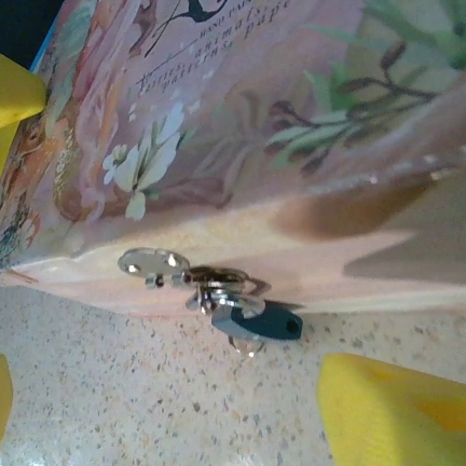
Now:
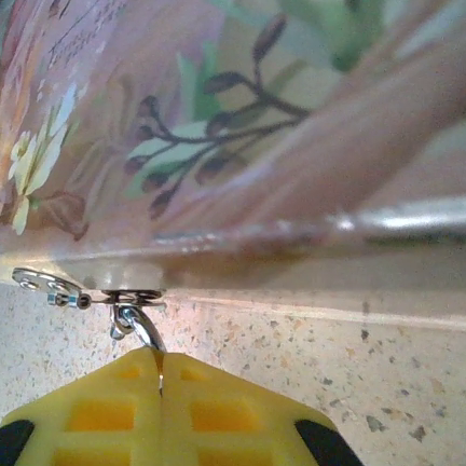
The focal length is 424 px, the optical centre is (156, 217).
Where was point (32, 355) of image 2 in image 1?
[47, 366]
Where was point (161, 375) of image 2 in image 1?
moved
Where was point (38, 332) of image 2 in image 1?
[53, 345]
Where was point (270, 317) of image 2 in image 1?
hidden
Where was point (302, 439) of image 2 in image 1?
on the gripper
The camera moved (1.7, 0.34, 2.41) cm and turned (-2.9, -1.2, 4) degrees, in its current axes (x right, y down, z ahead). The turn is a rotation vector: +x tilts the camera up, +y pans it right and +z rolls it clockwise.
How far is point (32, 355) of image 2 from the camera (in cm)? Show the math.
Same point in image 1: (47, 366)
Lens distortion: small
Corrected for the turn = (47, 366) rotated by (2.9, 1.2, -4) degrees = (68, 348)
Shift in x = 68 − 32 = 36 px
Pixels from centre = 68 − 156 = -88 px
Depth = (focal length × move right − pixels from centre × move ahead) ÷ shift = (424 × 1.7 − (-88) × 2.41) ÷ 36 = (720.8 − (-212.08)) ÷ 36 = 932.88 ÷ 36 = 25.9 cm
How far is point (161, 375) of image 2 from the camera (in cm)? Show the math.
Same point in image 1: it moved, so can't triangulate
Depth by eye ≈ 7.9 cm
